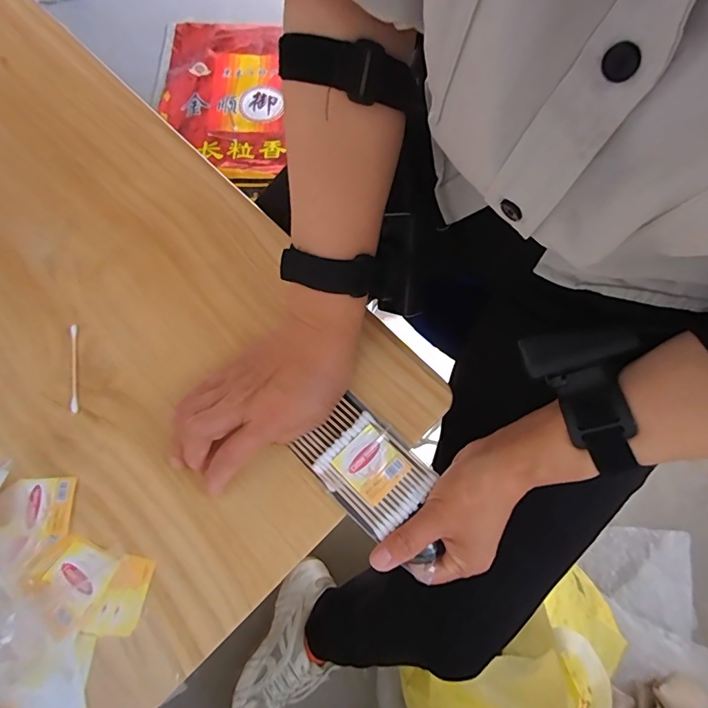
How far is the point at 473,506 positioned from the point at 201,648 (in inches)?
7.87

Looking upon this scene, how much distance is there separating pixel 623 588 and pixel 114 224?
929mm

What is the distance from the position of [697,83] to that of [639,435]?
0.609 feet

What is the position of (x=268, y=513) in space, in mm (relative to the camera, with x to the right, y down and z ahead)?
(-59, 111, 317)

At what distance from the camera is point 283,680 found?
664 mm

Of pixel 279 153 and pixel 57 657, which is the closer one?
pixel 57 657

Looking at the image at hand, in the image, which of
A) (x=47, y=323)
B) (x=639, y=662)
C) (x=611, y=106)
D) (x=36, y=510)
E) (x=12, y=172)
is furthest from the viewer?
(x=639, y=662)

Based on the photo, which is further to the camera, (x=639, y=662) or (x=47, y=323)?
(x=639, y=662)

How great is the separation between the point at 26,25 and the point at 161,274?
0.35 metres

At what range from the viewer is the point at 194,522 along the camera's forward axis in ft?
1.03

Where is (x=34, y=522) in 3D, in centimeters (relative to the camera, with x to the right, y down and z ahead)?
(-22.9, 12.1, 32.5)

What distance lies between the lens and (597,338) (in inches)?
11.82

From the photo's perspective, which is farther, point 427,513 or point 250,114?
point 250,114

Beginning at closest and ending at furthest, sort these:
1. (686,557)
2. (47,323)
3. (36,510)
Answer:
(36,510) < (47,323) < (686,557)

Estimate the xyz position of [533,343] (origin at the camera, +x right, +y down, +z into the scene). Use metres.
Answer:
(0.124, -0.007, 0.313)

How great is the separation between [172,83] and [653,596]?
147.5cm

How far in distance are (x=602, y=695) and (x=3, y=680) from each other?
1.823 ft

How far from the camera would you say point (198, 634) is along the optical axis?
0.30 meters

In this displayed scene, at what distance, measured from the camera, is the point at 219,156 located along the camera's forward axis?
1070 millimetres

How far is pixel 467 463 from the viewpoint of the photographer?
309mm

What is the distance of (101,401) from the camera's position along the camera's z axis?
1.143 feet

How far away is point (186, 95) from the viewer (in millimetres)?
1116

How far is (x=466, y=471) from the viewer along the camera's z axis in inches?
11.96
